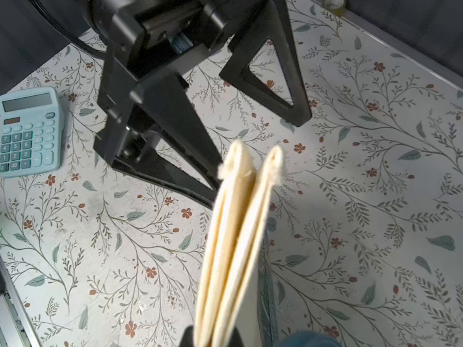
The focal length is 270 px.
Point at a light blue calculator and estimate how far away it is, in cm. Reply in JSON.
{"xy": [32, 123], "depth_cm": 47.9}
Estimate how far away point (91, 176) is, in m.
0.46
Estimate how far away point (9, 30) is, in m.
0.54
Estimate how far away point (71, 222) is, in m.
0.43
